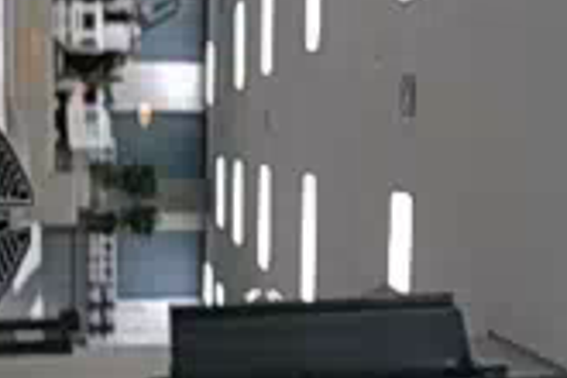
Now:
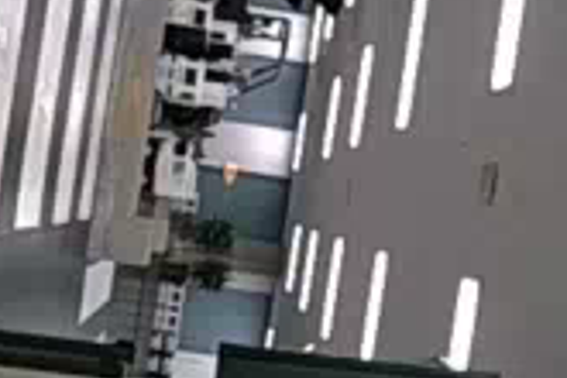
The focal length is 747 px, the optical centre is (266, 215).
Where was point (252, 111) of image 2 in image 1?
[157, 48]
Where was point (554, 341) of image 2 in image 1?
[491, 245]
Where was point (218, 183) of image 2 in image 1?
[133, 127]
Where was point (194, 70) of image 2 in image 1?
[91, 14]
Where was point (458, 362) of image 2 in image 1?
[402, 280]
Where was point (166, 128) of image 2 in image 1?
[72, 78]
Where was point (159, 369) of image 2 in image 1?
[102, 321]
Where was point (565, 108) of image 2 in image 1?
[476, 12]
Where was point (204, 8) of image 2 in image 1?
out of view
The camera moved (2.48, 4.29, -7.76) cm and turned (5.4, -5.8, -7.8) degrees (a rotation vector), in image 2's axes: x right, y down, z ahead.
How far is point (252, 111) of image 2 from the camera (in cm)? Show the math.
In image 1: (157, 48)
Lens distortion: small
With the camera's turn undone = (157, 48) rotated by (-5.4, 5.8, 7.8) degrees = (253, 114)
Parallax in y = 114 - 111 = 3 px, too small to triangulate
Depth ≈ 1251.2 cm
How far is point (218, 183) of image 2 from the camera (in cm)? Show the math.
In image 1: (133, 127)
Lens distortion: small
With the camera's turn undone = (133, 127) rotated by (-5.4, 5.8, 7.8) degrees = (219, 186)
Parallax in y = 186 - 183 = 3 px, too small to triangulate
Depth ≈ 1271.0 cm
